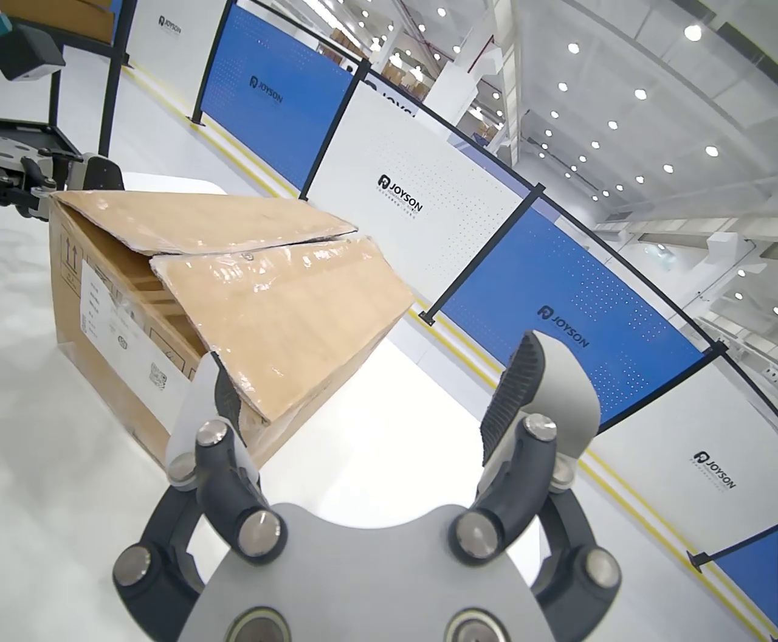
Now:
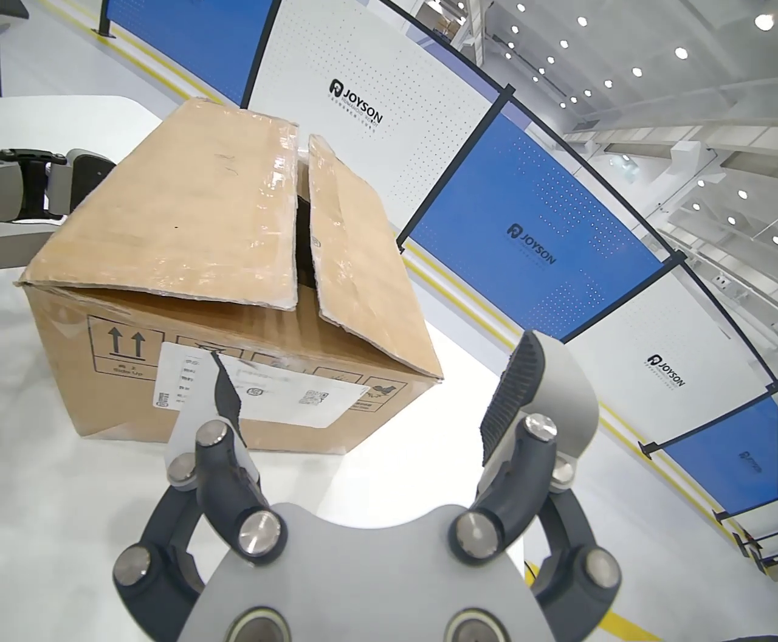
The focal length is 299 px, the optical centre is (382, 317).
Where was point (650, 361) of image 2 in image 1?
[697, 458]
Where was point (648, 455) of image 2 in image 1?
[698, 567]
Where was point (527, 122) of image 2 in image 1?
[556, 215]
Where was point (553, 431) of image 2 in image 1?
on the gripper
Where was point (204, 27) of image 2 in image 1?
[280, 127]
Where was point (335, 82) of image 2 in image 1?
[384, 177]
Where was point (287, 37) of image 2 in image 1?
[347, 140]
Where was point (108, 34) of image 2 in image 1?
[199, 122]
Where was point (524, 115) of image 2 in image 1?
[553, 210]
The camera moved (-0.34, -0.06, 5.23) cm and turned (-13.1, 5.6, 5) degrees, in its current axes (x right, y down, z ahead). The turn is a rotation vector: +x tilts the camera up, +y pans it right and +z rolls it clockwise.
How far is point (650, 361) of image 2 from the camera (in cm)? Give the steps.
In image 1: (697, 458)
Lens distortion: too large to triangulate
Depth by eye ≈ 208.5 cm
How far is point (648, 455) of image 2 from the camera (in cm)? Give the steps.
In image 1: (698, 567)
Lens distortion: too large to triangulate
Depth by eye ≈ 228.0 cm
